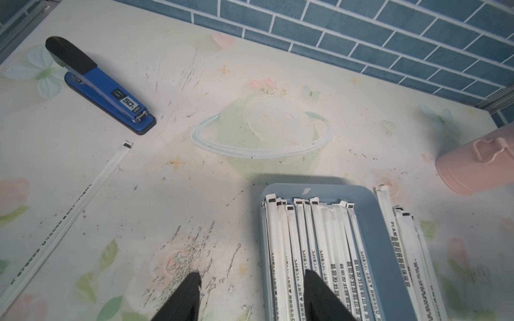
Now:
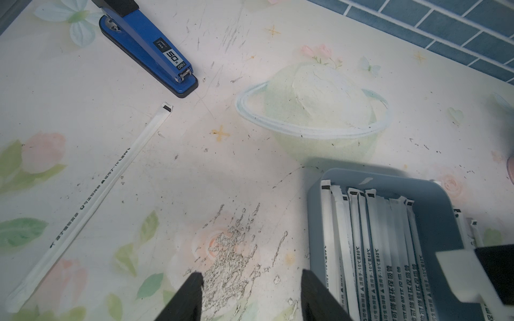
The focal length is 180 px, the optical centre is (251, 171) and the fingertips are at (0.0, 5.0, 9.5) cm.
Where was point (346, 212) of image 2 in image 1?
[292, 220]
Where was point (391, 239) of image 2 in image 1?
[334, 239]
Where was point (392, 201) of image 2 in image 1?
[334, 206]
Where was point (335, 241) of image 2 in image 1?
[281, 248]
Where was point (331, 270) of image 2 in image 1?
[279, 274]
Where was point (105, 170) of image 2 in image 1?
[67, 207]
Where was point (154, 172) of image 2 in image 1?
[114, 203]
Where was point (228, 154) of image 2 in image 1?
[184, 180]
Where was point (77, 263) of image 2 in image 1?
[38, 296]
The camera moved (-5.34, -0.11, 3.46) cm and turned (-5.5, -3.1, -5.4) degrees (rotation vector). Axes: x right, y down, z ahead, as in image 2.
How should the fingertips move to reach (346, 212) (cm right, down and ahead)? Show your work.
Same point in image 1: (292, 220)
Lens distortion: small
Without the rotation = (292, 220) rotated by (5.5, 3.1, 5.4) degrees = (297, 206)
Parallax in x = 297 − 346 = -49 px
Pixels from centre = 297 − 251 = 46 px
Depth = (focal length × move right − pixels from centre × move ahead) / parallax = (180 × (-5.34) − 46 × 3.46) / (-49) = (-961.2 − 159.16) / (-49) = -1120.36 / (-49) = 22.9 cm
Right of the camera ≈ 12.1 cm
Down from the camera ≈ 4.9 cm
Offset = (right, down, depth) − fingertips = (12.1, 4.9, 22.9) − (0.0, 5.0, 9.5) = (12.1, -0.1, 13.4) cm
Between the fingers? no
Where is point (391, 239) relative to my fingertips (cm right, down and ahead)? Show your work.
Same point in image 1: (334, 239)
Lens distortion: small
Without the rotation = (334, 239) rotated by (5.5, 3.1, 5.4) degrees = (337, 229)
Parallax in x = 337 − 391 = -54 px
Pixels from centre = 337 − 251 = 86 px
Depth = (focal length × move right − pixels from centre × move ahead) / parallax = (180 × (-5.34) − 86 × 3.46) / (-54) = (-961.2 − 297.56) / (-54) = -1258.76 / (-54) = 23.3 cm
Right of the camera ≈ 18.2 cm
Down from the camera ≈ 8.2 cm
Offset = (right, down, depth) − fingertips = (18.2, 8.2, 23.3) − (0.0, 5.0, 9.5) = (18.2, 3.2, 13.8) cm
Between the fingers? no
